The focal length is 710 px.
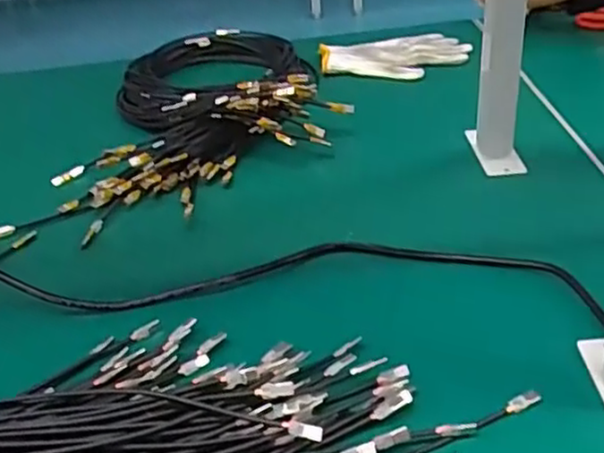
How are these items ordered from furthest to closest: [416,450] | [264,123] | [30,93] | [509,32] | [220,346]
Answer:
1. [30,93]
2. [264,123]
3. [509,32]
4. [220,346]
5. [416,450]

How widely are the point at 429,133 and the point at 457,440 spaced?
398mm

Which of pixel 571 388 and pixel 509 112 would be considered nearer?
pixel 571 388

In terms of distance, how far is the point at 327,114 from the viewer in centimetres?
78.7

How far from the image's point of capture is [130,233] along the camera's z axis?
681mm

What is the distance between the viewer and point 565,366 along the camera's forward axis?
473 mm

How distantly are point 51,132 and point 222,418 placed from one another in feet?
3.058

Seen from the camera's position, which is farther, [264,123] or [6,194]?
[6,194]

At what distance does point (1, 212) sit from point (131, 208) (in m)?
0.528

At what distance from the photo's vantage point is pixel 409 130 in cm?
75.4

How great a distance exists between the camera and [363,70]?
936mm

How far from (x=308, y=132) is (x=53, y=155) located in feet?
2.125

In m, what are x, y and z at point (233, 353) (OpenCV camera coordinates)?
(-0.050, 0.092, 0.518)

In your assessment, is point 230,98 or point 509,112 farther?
point 230,98

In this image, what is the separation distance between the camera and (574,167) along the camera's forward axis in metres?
0.704

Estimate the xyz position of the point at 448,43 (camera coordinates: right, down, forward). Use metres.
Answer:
(0.208, -0.259, 1.005)

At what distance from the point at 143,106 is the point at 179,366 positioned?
0.466 metres

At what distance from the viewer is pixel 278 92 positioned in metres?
0.732

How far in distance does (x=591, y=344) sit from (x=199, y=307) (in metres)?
0.292

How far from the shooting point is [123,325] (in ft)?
1.818

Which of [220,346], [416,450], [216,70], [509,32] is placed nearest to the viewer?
[416,450]

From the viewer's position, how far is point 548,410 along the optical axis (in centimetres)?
44.0

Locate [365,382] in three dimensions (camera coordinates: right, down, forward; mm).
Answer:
(42, 103, 468)
